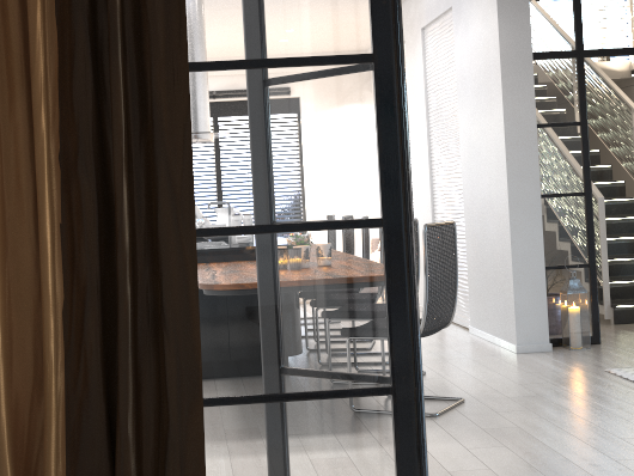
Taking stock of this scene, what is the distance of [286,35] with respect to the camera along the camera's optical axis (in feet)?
10.7

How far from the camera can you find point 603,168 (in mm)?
11117

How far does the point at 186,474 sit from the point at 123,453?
179 mm

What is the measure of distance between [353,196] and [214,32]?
0.67 meters

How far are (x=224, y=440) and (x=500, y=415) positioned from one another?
8.84ft

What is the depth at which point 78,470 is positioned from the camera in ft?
9.54

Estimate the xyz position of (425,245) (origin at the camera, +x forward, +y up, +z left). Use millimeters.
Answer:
(5648, -39, -564)

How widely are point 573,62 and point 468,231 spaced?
164 centimetres

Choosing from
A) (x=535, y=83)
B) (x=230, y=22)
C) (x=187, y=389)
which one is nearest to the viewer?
(x=187, y=389)

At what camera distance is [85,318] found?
2.90 meters

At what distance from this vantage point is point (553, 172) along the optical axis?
7.93m

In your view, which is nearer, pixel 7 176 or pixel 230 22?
pixel 7 176

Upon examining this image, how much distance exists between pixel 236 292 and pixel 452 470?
176 cm

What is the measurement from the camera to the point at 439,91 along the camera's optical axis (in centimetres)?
952

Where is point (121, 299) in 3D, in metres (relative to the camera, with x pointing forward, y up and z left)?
(2.86, -0.17, 0.53)

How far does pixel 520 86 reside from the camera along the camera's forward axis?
25.2 feet

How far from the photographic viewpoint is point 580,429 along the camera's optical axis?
5.27 metres

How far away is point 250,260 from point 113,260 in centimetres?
50

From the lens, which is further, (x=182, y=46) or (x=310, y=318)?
(x=310, y=318)

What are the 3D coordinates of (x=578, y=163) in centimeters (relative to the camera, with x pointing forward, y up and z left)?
(794, 55, -191)

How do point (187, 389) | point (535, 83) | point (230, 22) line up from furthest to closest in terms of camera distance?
1. point (535, 83)
2. point (230, 22)
3. point (187, 389)

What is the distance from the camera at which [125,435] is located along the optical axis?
2.86 meters
